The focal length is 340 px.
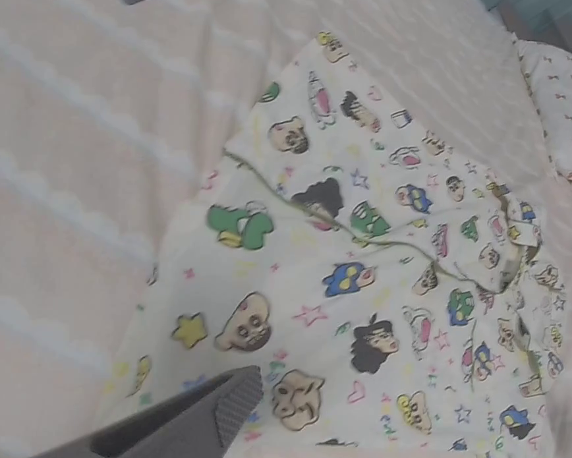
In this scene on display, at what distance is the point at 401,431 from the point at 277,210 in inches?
9.17

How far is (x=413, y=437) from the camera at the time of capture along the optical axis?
28.6 centimetres

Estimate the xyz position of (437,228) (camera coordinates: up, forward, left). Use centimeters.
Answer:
(-0.1, 37.3, -17.5)

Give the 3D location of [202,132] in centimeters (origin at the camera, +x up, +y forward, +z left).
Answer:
(8.1, 30.3, 7.5)

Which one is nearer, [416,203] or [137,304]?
[137,304]

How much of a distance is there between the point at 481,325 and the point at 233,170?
0.346 meters

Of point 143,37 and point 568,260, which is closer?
point 143,37

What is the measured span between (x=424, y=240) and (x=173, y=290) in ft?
0.823

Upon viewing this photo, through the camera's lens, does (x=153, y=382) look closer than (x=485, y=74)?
Yes

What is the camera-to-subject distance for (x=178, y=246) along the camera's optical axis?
25.6 centimetres

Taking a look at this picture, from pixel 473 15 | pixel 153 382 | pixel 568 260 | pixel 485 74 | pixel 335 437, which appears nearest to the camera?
pixel 153 382

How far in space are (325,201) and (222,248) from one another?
0.120m

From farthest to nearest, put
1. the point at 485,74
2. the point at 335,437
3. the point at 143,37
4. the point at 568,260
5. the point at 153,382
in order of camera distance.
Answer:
1. the point at 485,74
2. the point at 568,260
3. the point at 143,37
4. the point at 335,437
5. the point at 153,382

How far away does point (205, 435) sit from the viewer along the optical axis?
0.082 meters

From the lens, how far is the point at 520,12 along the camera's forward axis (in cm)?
116.7

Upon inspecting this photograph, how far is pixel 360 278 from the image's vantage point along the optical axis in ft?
1.030

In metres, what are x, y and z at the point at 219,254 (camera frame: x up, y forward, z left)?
(-0.018, 0.254, 0.048)

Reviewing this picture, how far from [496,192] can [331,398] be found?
1.397 feet

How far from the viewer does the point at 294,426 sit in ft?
0.832

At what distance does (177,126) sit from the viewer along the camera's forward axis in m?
0.294

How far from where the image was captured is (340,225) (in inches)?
12.94

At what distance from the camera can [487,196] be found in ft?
1.539

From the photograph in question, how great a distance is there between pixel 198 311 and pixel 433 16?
2.555ft
